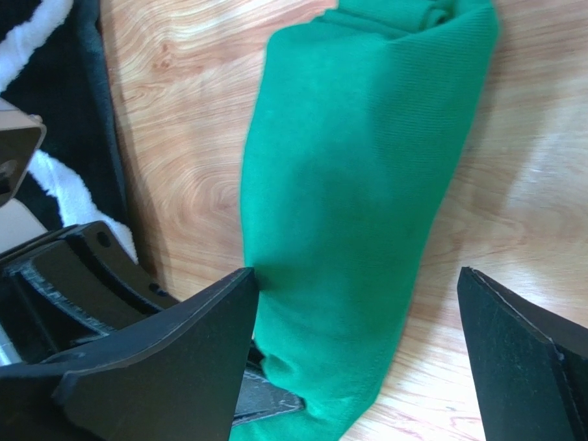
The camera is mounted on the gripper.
Question: Is the separation between the green cloth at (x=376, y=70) and the tool tip below 0.2 metres?
Answer: yes

